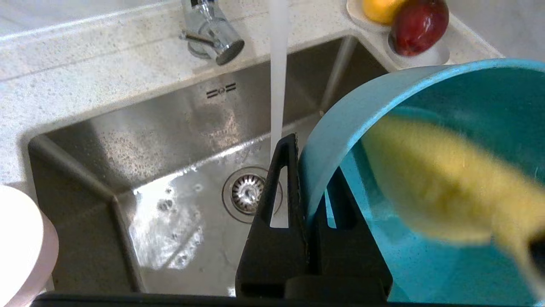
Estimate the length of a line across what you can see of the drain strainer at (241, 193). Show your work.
Physical size ≈ 10.6 cm
Edges: (233, 217), (250, 167)
Apparent size = √((250 - 233)² + (217 - 167)²) = 53 px
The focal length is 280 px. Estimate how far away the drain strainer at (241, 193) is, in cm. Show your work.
Distance from the camera = focal length · physical size / apparent size = 280 · 10.6 / 53 = 56.0 cm
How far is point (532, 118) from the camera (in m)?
0.119
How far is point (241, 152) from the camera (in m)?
0.582
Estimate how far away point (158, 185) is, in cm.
53.0
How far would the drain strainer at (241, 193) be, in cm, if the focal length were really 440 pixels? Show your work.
Distance from the camera = focal length · physical size / apparent size = 440 · 10.6 / 53 = 88.0 cm
